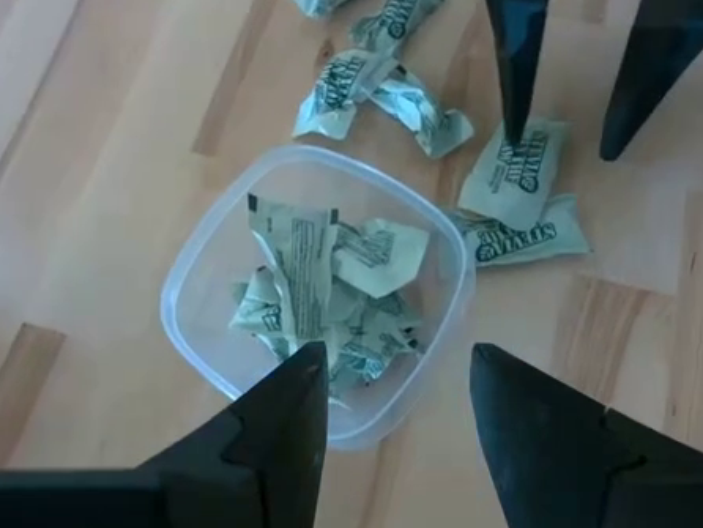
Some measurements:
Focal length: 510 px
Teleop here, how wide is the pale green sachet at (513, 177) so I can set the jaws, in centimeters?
roughly 3.3 cm
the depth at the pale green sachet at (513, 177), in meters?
It's about 0.210 m away.
